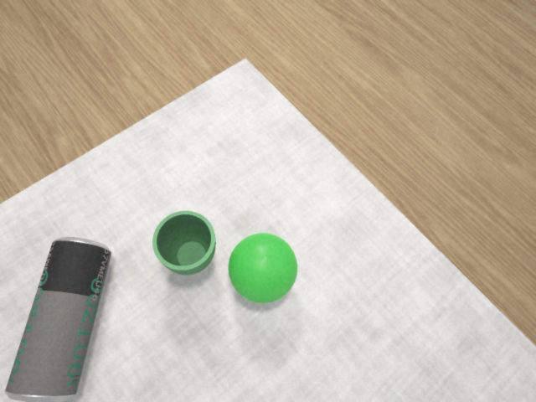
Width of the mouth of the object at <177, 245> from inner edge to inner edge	4.9 cm
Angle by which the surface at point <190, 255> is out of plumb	90°
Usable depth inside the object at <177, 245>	5.7 cm
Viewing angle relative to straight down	23°
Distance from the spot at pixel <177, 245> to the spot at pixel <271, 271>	11.6 cm
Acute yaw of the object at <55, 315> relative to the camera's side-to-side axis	85°
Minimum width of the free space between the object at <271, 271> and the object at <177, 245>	1.5 cm
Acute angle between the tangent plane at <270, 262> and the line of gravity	81°
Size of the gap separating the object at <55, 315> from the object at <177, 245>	4.8 cm
